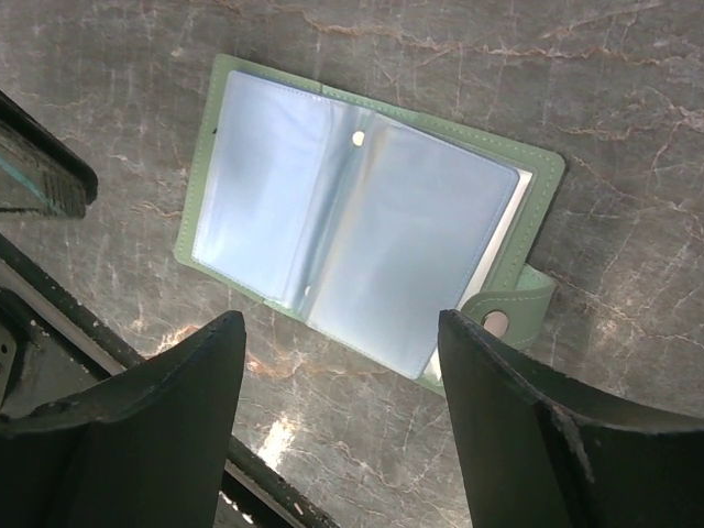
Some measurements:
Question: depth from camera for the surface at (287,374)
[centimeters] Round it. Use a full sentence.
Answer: The surface at (287,374) lies at roughly 23 centimeters from the camera.

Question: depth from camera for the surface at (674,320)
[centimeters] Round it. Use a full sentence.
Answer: The surface at (674,320) lies at roughly 16 centimeters from the camera.

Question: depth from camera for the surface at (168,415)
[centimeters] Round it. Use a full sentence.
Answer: The surface at (168,415) lies at roughly 8 centimeters from the camera.

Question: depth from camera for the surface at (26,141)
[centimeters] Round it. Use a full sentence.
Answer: The surface at (26,141) lies at roughly 15 centimeters from the camera.

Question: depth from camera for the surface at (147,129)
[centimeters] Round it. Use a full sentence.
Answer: The surface at (147,129) lies at roughly 25 centimeters from the camera.

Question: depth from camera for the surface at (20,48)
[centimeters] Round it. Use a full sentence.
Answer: The surface at (20,48) lies at roughly 28 centimeters from the camera.

